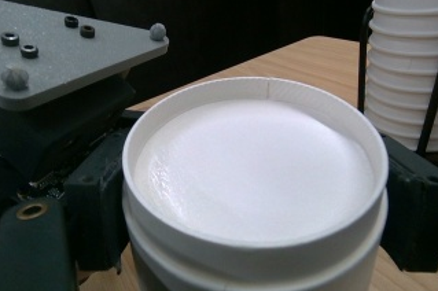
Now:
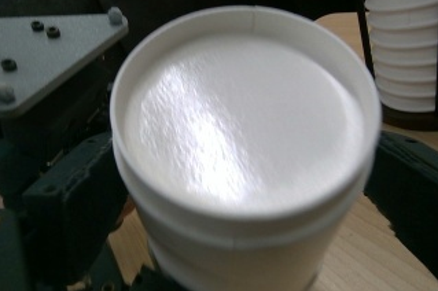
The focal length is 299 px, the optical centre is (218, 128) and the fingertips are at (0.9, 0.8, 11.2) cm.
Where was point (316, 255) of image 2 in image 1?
out of view
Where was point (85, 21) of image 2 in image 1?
[125, 30]
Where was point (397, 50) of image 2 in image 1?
[392, 90]
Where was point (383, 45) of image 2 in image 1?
[379, 83]
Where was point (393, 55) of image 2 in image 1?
[386, 94]
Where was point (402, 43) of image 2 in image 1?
[398, 85]
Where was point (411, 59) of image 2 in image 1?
[403, 101]
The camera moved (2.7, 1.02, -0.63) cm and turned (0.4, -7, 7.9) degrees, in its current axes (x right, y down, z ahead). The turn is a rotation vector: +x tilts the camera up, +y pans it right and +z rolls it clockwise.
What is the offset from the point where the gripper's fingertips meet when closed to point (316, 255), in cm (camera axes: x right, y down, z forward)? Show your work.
In image 1: out of view, so can't triangulate
Estimated depth ≈ 8.1 cm
Right of the camera = (x − centre x) × depth / focal length = (316 − 218) × 8.1 / 299 = 2.7 cm
Down from the camera = (y − centre y) × depth / focal length = (255 − 128) × 8.1 / 299 = 3.4 cm
Offset = (right, down, depth) − fingertips = (2.7, 3.4, 8.1) − (0.9, 0.8, 11.2) = (1.8, 2.6, -3.1) cm
Is that point where the fingertips would close? maybe
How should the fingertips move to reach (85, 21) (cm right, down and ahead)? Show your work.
In image 1: (125, 30)
Lens distortion: small
With the camera's turn undone = (125, 30) rotated by (-0.4, 7, -7.9) degrees = (152, 46)
Disparity in x = 152 − 85 = 67 px
Pixels from centre = 152 − 218 = -66 px
Depth = (focal length × move right − pixels from centre × move ahead) / disparity = (299 × 2.7 − (-66) × (-0.63)) / 67 = (807.3 − 41.58) / 67 = 765.72 / 67 = 11.4 cm
Right of the camera = (x − centre x) × depth / focal length = (85 − 218) × 11.4 / 299 = -5.1 cm
Down from the camera = (y − centre y) × depth / focal length = (21 − 128) × 11.4 / 299 = -4.1 cm
Offset = (right, down, depth) − fingertips = (-5.1, -4.1, 11.4) − (0.9, 0.8, 11.2) = (-6.0, -4.9, 0.2) cm
Is that point where the fingertips would close? no
